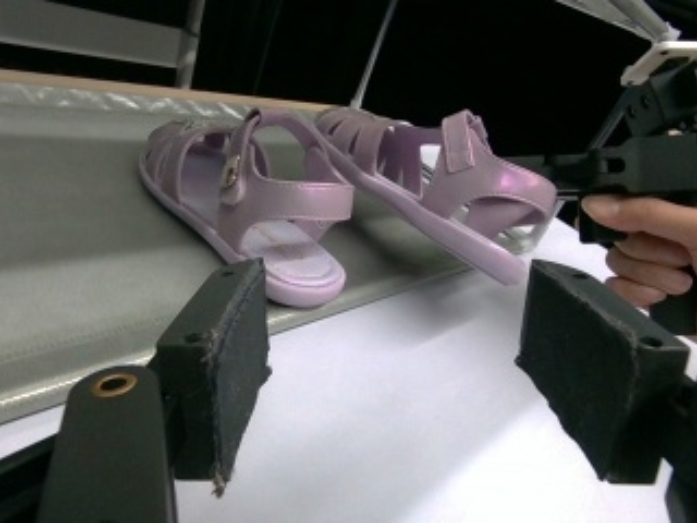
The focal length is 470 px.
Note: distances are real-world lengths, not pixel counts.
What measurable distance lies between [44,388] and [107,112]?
0.250 meters

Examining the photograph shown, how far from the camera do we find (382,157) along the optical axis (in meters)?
0.307

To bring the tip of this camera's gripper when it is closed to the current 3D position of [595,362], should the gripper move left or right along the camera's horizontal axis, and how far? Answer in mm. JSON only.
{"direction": "right", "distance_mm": 30}

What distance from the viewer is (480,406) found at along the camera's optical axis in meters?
0.239

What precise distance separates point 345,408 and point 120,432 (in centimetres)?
15.9

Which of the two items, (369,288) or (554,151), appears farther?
(554,151)

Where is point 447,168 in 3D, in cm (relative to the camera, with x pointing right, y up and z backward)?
(5.2, 4.8, -24.6)

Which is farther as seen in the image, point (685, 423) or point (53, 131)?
point (53, 131)

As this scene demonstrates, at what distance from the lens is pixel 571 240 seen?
487mm

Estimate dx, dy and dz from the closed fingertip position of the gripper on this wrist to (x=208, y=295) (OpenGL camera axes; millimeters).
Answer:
(-37, 1, 27)

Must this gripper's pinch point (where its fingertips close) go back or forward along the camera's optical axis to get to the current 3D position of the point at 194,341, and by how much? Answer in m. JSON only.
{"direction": "back", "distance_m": 0.042}

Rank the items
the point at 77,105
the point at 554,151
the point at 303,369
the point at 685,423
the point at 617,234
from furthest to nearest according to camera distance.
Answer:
1. the point at 554,151
2. the point at 77,105
3. the point at 617,234
4. the point at 303,369
5. the point at 685,423

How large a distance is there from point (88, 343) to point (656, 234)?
0.921ft

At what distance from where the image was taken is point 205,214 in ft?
0.846

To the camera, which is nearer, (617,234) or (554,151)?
(617,234)

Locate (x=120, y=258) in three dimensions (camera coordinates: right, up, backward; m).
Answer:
(-0.110, 0.002, -0.231)

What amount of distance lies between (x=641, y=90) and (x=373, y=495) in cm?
26.8

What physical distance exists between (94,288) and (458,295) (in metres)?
0.219

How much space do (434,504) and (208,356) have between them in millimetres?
151

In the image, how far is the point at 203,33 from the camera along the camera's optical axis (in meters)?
1.677

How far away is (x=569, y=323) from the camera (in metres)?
0.086

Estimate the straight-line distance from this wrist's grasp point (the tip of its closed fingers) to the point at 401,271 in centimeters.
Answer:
20.2

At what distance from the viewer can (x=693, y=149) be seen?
24.1 centimetres

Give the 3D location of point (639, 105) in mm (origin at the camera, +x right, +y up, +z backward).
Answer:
(175, 94, -279)

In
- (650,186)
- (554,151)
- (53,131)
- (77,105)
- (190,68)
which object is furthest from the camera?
(190,68)

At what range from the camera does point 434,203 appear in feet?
0.830

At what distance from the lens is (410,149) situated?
0.968ft
